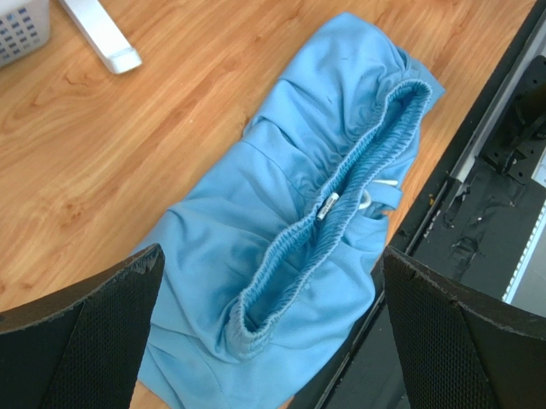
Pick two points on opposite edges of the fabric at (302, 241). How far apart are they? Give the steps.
Physical size ≈ 20.4 cm
Edge pixels: (213, 167), (372, 299)
Size in pixels = √((372 - 213)² + (299 - 167)²) = 207 px
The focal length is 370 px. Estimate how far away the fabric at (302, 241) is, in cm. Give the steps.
Distance from the camera = focal length × physical size / size in pixels = 370 × 20.4 / 207 = 36.5 cm
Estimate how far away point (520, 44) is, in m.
0.525
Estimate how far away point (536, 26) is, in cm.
54.3
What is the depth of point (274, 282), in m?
0.339
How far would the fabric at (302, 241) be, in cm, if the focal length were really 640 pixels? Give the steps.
Distance from the camera = focal length × physical size / size in pixels = 640 × 20.4 / 207 = 63.1 cm
